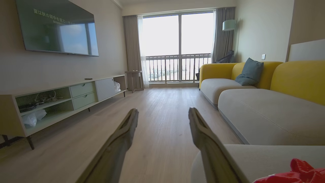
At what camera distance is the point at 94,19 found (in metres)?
2.41

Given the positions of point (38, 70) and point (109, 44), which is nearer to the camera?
point (38, 70)

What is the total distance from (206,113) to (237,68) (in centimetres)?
127.1

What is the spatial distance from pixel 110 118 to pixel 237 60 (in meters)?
3.16

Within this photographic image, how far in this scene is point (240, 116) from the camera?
1.03 metres

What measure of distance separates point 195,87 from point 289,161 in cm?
349.0

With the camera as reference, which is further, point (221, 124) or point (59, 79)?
point (59, 79)

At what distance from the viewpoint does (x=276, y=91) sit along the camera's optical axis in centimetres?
138.6

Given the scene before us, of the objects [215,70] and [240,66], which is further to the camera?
[215,70]

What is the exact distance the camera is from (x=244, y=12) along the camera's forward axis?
115.04 inches

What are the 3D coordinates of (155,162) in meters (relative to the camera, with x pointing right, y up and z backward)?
(-0.047, -0.490, -0.904)

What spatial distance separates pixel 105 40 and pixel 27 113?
226.5 cm

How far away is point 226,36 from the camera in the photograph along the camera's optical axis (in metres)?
3.56

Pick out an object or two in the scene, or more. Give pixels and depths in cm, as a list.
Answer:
- wall screen (57, 28): 165.4 cm
- blue-grey cushion (249, 72): 173.8 cm
- red clothing (296, 174): 24.9 cm
- low TV cabinet (63, 102): 149.9 cm

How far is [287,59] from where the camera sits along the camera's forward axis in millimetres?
1614

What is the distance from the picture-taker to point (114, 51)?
3.28 meters

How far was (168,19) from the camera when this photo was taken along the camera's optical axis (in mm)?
3938

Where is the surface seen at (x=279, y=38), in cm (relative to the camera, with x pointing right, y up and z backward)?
(168.6, 78.0, -177.4)
